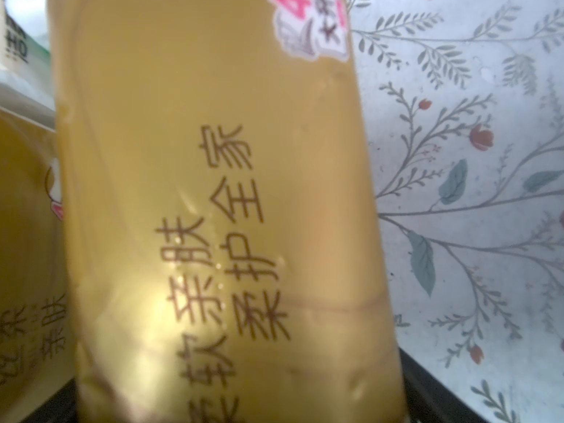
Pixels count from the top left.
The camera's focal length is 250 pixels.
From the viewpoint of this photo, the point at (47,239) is 9 centimetres away.
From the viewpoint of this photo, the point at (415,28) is 14 centimetres away.
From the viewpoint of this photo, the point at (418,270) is 13 centimetres away.
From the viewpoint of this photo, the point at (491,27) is 15 centimetres away.
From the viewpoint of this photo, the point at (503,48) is 15 centimetres away.
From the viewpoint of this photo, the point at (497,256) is 14 centimetres away.
